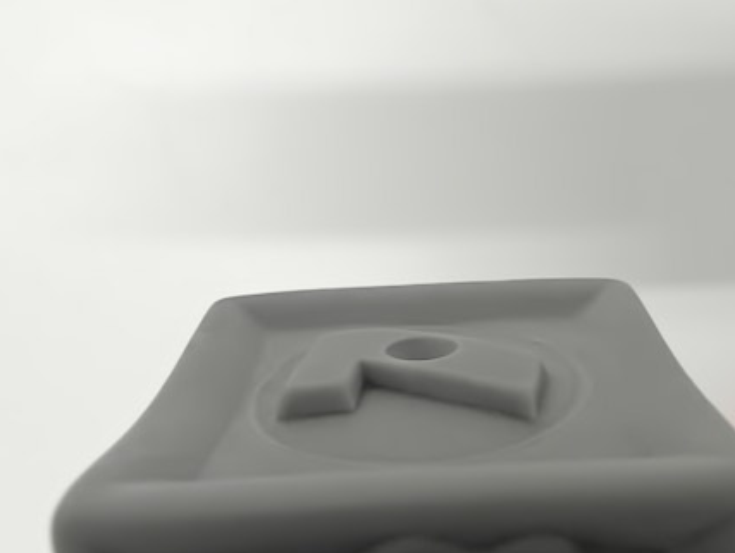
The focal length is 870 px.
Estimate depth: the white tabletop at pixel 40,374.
It's roughly 28.7 cm from the lens.
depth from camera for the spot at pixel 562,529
About 6.9 cm from the camera.
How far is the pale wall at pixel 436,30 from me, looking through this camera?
Around 24.6 cm.
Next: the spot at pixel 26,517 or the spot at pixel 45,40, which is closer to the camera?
The spot at pixel 45,40 is nearer the lens.
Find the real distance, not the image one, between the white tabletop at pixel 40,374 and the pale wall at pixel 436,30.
It's about 16.3 cm.
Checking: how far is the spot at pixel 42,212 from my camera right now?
Maybe 27.3 cm.
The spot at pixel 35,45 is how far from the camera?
Somewhere near 25.9 cm.
